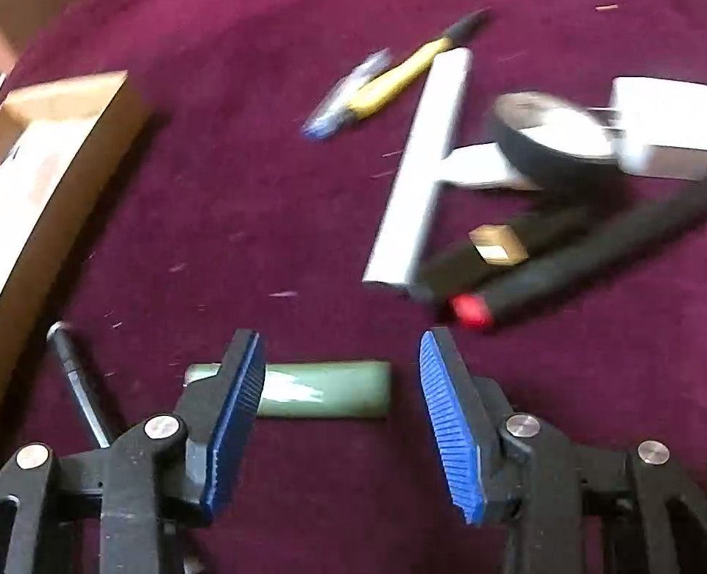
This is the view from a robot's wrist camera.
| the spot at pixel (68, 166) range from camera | 9 in |
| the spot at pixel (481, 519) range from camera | 3 in |
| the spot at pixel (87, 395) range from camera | 7 in |
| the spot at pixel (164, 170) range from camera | 10 in |
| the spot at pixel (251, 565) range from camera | 6 in |
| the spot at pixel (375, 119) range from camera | 9 in |
